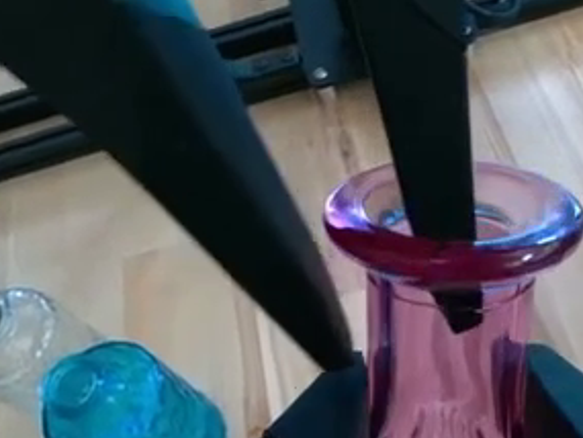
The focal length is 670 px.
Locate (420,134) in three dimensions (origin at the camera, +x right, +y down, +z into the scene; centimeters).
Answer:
(1.6, -1.0, 7.9)

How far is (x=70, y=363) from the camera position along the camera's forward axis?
0.313 m

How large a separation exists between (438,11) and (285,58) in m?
0.444

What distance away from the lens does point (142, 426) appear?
1.035ft

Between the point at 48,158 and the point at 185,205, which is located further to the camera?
the point at 48,158

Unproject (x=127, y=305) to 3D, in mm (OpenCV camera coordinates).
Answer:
(-106, 59, 453)

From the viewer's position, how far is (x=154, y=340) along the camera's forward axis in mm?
433

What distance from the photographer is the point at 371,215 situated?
93 mm

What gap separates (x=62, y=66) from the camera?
0.250 feet

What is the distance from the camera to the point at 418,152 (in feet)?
0.263

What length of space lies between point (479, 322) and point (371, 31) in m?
0.039

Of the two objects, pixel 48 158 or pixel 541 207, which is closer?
pixel 541 207

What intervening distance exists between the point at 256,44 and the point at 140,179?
475 mm

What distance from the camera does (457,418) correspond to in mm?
89

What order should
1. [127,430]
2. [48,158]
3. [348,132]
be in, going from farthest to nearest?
[48,158] → [348,132] → [127,430]

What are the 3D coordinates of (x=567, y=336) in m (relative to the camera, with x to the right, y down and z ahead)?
(0.156, 0.066, 0.355)

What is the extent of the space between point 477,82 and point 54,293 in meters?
0.332

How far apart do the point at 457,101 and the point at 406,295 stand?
0.026 metres

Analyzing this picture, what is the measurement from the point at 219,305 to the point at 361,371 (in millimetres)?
345

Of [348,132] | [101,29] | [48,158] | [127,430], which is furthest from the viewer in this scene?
[48,158]

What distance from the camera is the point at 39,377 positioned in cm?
36.6

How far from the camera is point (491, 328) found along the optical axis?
0.085 meters
